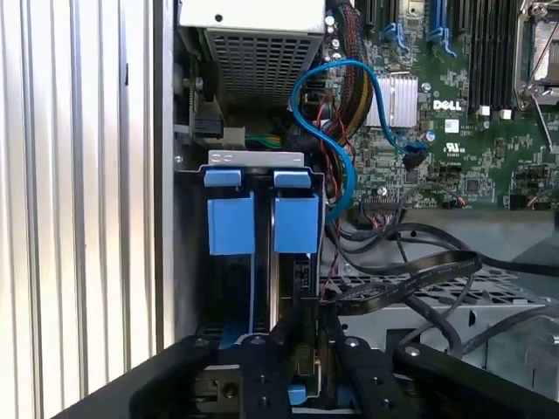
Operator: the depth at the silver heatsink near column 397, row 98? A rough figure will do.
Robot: It's 29 centimeters away.
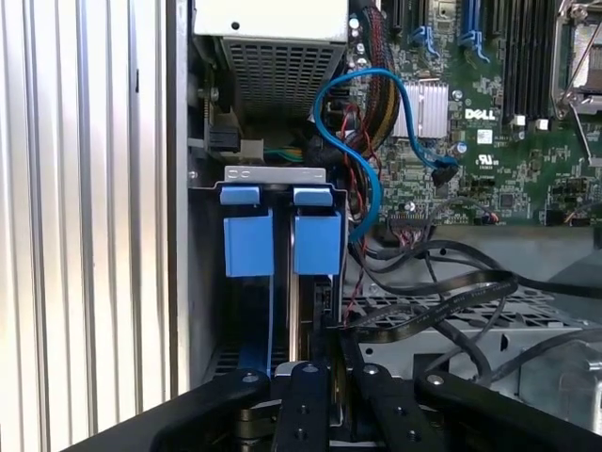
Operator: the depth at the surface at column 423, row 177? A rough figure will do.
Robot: It's 31 centimeters away.
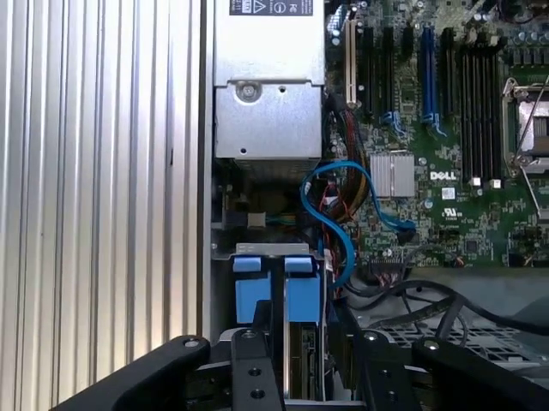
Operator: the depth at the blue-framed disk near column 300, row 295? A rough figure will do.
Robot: It's 20 centimeters away.
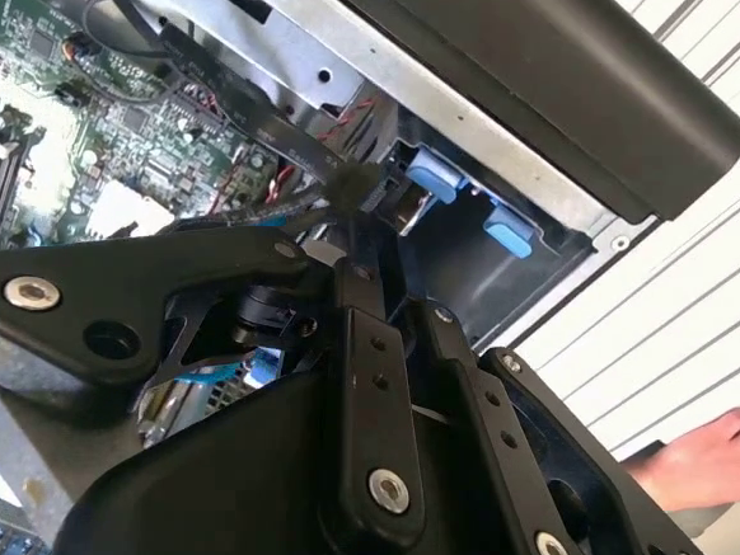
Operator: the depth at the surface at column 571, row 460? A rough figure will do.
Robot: It's 10 centimeters away.
